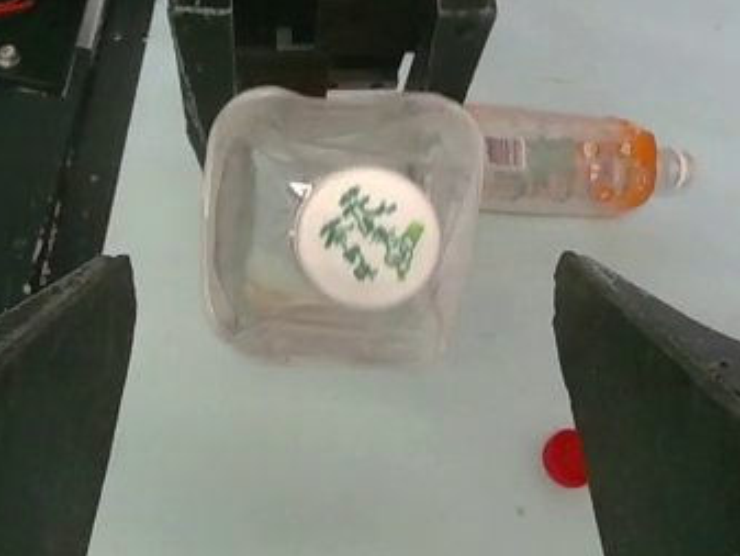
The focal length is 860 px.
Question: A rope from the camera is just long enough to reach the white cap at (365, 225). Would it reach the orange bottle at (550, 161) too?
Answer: no

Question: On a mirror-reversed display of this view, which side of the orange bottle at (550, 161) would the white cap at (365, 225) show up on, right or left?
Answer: right

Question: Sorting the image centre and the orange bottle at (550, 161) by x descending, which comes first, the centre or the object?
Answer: the object

